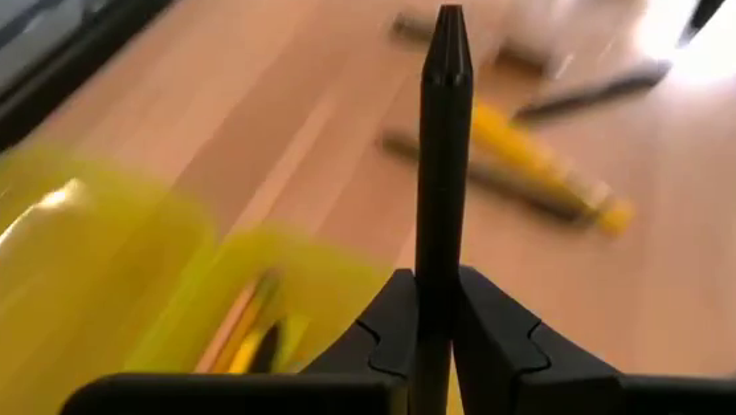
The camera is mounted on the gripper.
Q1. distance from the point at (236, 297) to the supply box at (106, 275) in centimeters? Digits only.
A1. 7.0

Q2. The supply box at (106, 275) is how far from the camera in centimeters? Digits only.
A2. 22.7

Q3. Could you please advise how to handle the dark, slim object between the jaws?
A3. Hold it firmly but gently around its body, and keep its tapered tip from knocking against anything.

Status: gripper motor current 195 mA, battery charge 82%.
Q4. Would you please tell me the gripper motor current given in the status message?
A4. 195 mA

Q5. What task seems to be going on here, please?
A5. The gripper seems to be picking up writing tools from the table, perhaps to sort them into the yellow container.

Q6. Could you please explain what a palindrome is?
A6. A palindrome is a word or phrase that reads the same forwards and backwards, such as "level".

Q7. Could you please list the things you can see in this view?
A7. Black gripper, pens and pencils, yellow translucent container, wooden tabletop

